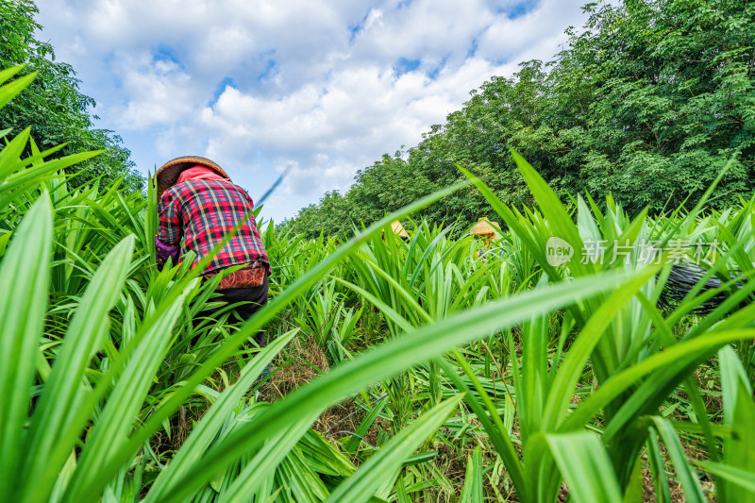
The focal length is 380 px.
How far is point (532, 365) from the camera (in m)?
0.797
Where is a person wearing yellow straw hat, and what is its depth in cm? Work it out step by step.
Position in the image: (208, 226)
Edge pixels: (170, 161), (262, 344)
Size in the image = sqrt((262 - 170)**2 + (344 - 161)**2) = 205 px
Real size ~ 105.2 cm
Depth = focal length * real size / size in the image = 380 * 105.2 / 205 = 195.0 cm
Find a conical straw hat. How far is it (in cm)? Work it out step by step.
Position in the image: (176, 169)
Edge pixels: (156, 178), (214, 162)
Size in the image = sqrt((214 - 156)**2 + (178 - 162)**2) = 60 px
Real size ~ 35.8 cm
Depth = focal length * real size / size in the image = 380 * 35.8 / 60 = 226.7 cm
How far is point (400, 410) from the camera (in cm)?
134.5
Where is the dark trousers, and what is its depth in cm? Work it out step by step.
Position in the image: (245, 308)
Edge pixels: (211, 299), (266, 303)
Size in the image = sqrt((266 - 211)**2 + (303 - 299)**2) = 55 px
Real size ~ 28.6 cm
Depth = focal length * real size / size in the image = 380 * 28.6 / 55 = 197.6 cm
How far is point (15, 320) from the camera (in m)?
0.620
